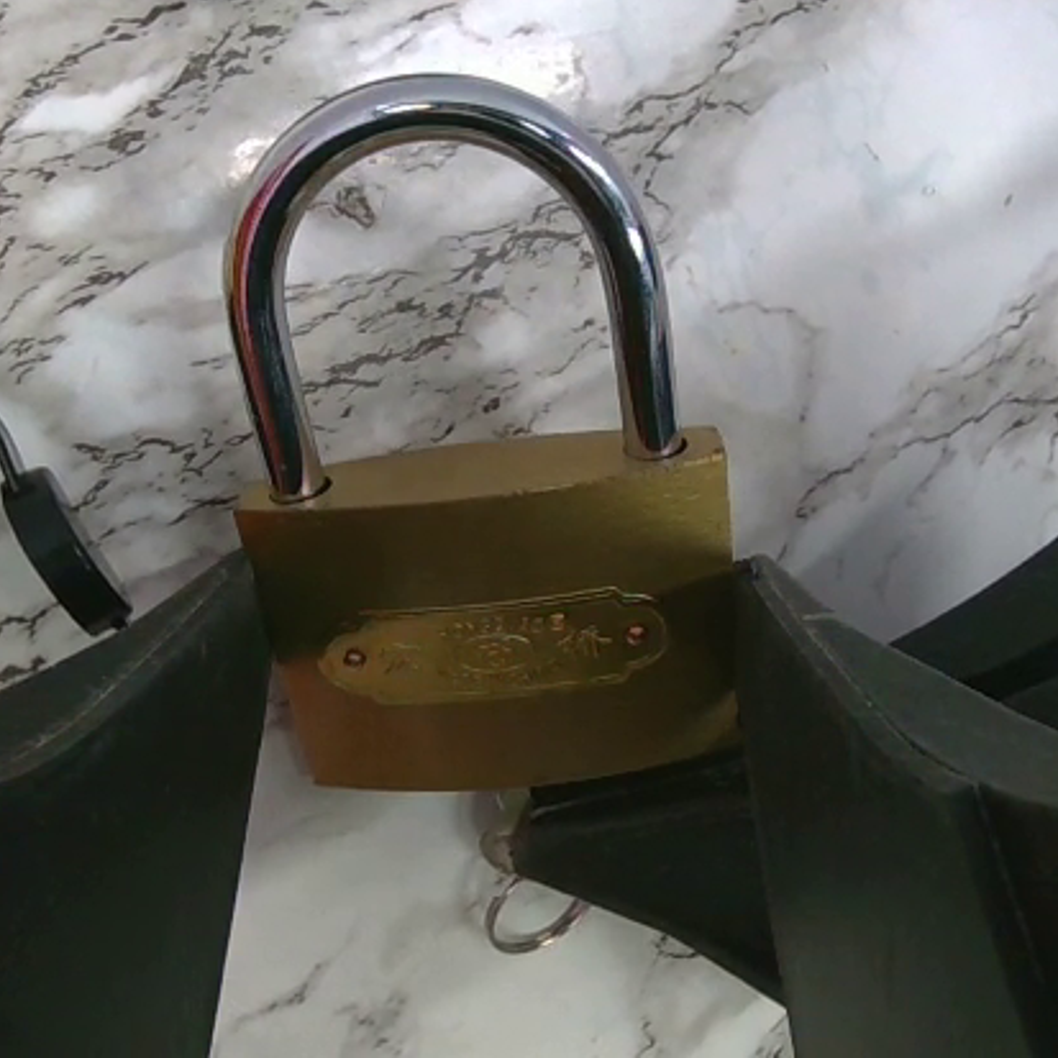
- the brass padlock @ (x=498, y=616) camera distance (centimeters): 13.7
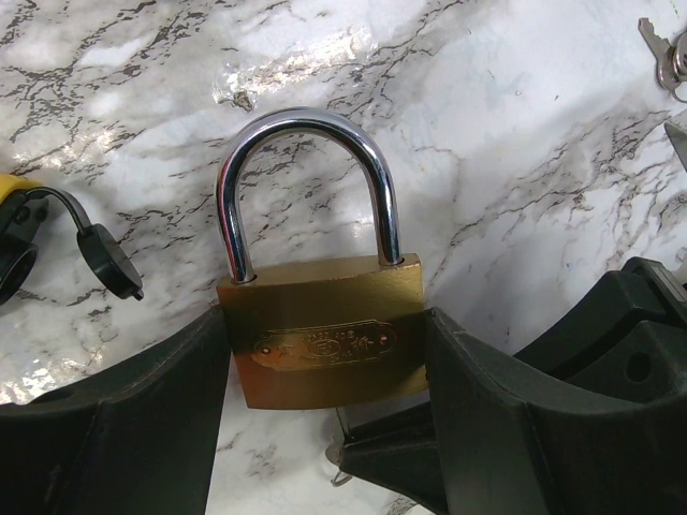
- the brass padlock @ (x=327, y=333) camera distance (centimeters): 13.8
